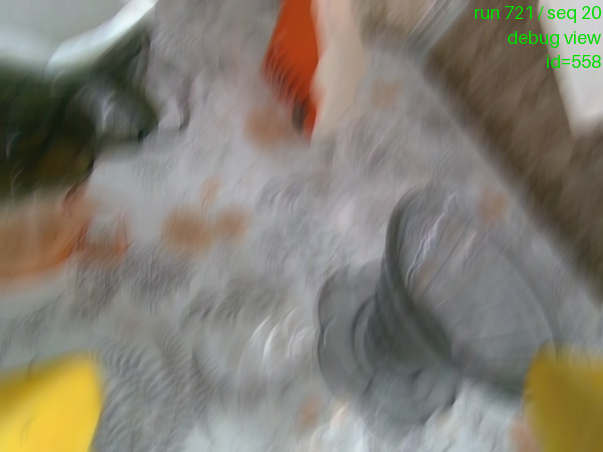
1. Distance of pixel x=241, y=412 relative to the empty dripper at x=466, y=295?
162 millimetres
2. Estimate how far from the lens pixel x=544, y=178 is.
748 millimetres
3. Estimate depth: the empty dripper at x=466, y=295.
237 millimetres
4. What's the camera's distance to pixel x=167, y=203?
349 millimetres
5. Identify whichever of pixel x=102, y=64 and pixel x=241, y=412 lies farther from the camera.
Pixel x=241, y=412
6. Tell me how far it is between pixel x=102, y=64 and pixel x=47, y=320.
165 millimetres
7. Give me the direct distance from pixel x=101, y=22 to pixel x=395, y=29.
803 millimetres
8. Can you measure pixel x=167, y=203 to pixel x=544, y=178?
674 millimetres
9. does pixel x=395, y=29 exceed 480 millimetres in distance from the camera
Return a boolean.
True
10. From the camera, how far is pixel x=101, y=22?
181 millimetres
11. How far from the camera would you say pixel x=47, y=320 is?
256 millimetres
